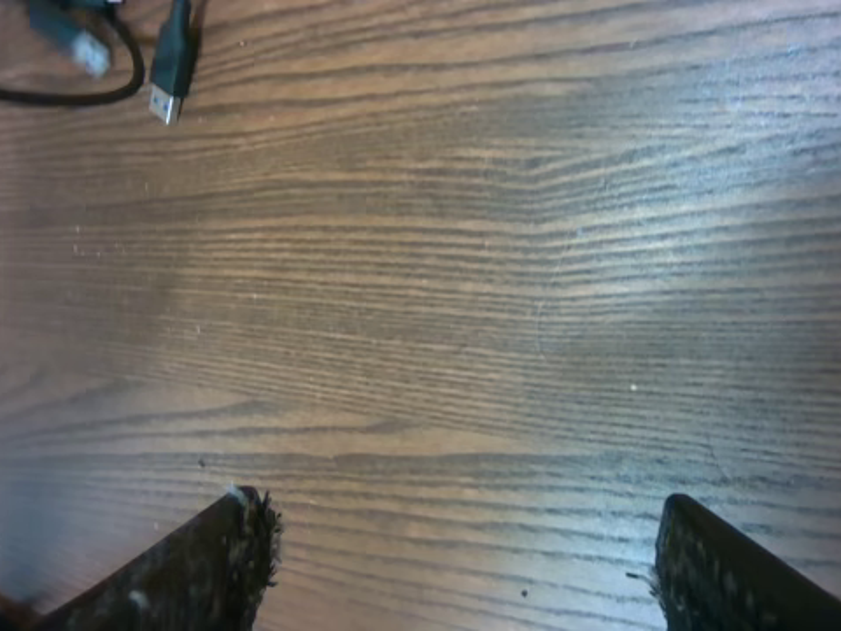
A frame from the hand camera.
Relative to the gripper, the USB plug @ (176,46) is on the left.
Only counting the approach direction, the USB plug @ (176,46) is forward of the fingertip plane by 17.7 cm.
